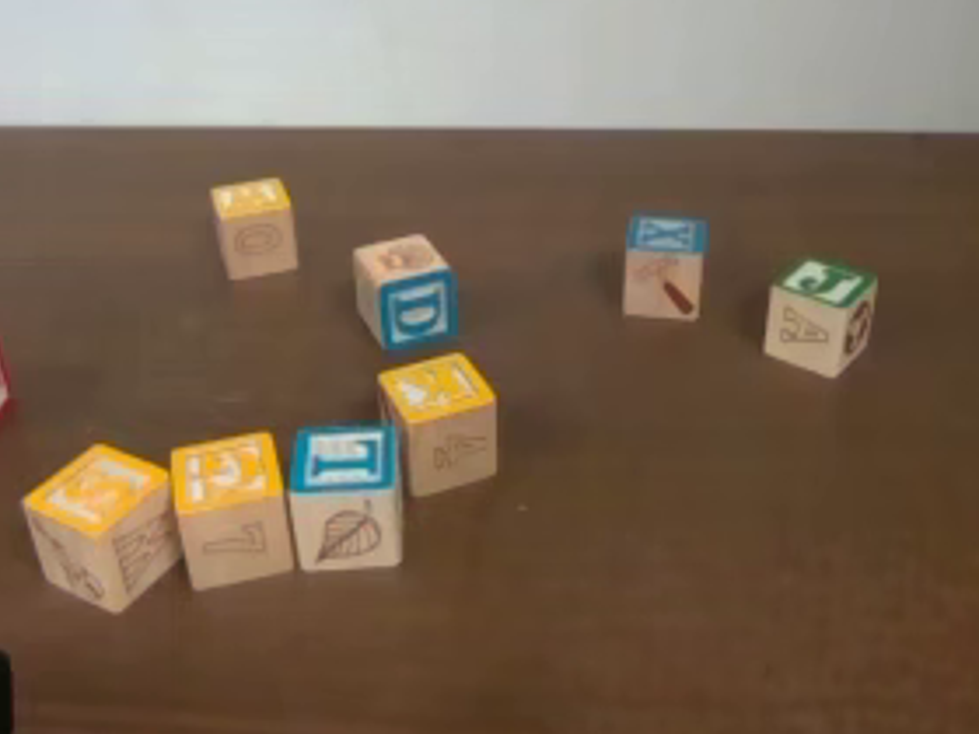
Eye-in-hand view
Not the length, the width: how wide is the block at pixel (103, 529)? Answer in inches. A rough figure will do. Say it as you would aloud.

Two inches.

Is the breadth of the cube at pixel (438, 400) smaller than 2.5 inches?

Yes.

I want the one farther from the camera, the cube at pixel (438, 400) or the block at pixel (103, 529).

The cube.

